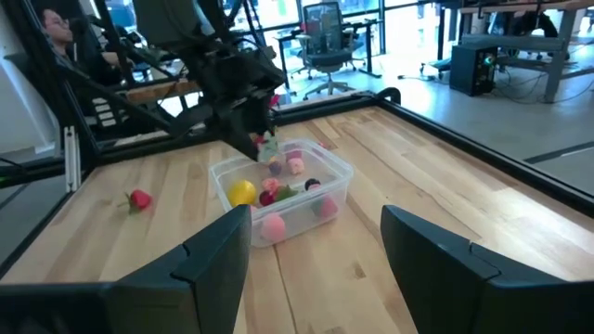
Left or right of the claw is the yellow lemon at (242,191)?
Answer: left
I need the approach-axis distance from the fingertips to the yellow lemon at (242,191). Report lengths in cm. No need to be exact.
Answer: ~30 cm
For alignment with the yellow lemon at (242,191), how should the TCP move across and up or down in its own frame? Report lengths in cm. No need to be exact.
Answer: left 9 cm; down 13 cm
